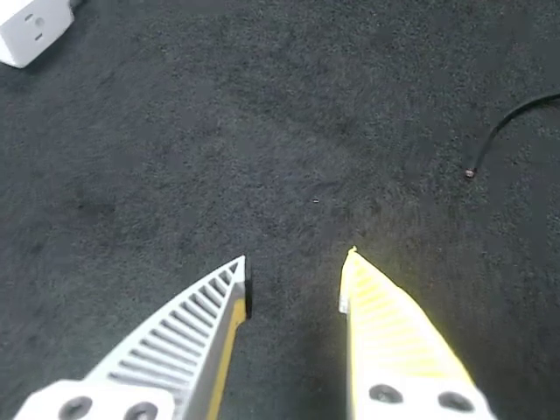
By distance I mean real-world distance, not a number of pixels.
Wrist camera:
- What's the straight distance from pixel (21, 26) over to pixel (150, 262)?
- 135 millimeters.
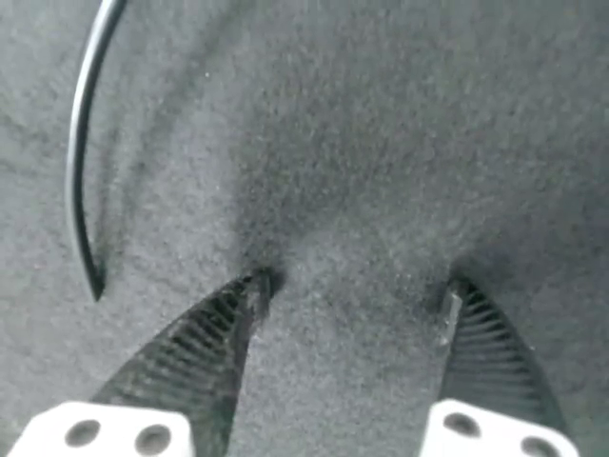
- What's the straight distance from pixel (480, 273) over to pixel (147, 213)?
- 87 millimeters.
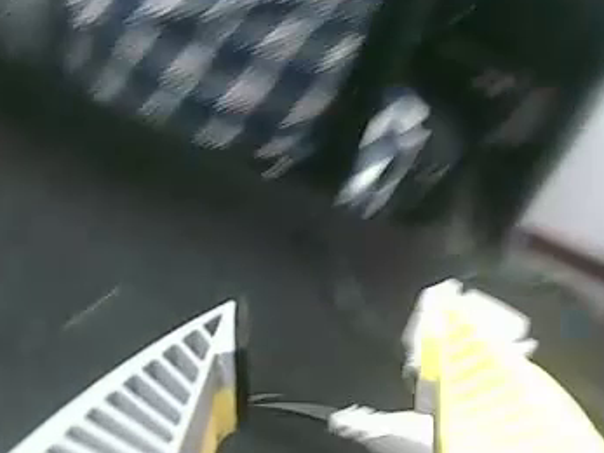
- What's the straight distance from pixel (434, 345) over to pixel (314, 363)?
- 291 millimeters.
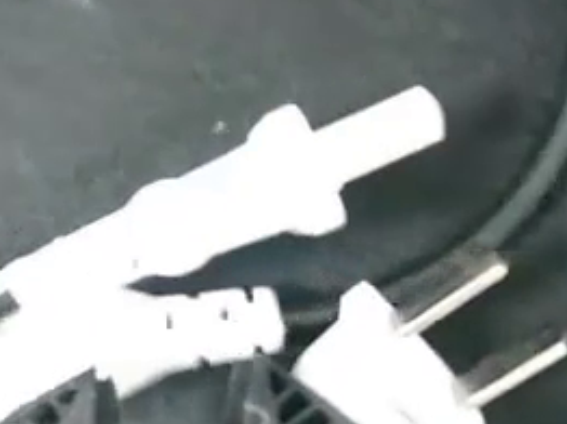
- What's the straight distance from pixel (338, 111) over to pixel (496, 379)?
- 43 millimeters.
